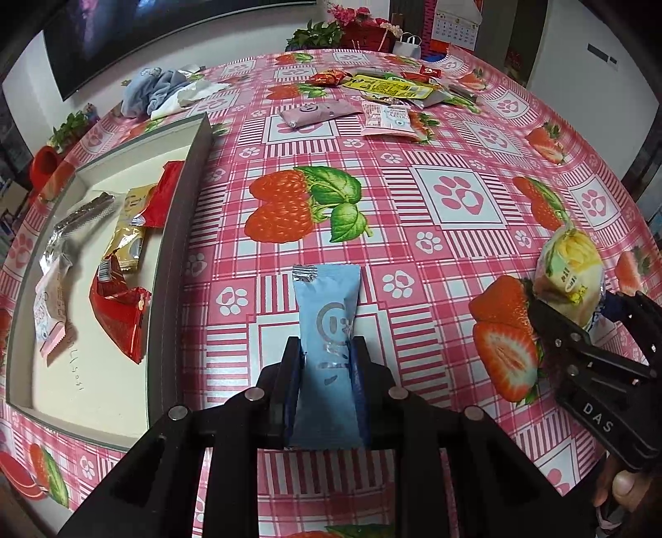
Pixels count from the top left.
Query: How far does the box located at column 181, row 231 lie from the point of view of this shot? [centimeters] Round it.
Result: Roughly 15 centimeters
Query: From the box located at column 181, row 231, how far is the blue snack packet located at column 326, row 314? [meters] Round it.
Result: Roughly 0.11 meters
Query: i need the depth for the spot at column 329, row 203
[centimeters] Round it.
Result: Roughly 17 centimeters
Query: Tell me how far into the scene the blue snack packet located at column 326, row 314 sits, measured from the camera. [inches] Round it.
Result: Roughly 5 inches
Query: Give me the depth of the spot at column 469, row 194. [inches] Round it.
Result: Roughly 7 inches
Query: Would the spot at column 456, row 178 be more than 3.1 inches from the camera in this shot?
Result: Yes
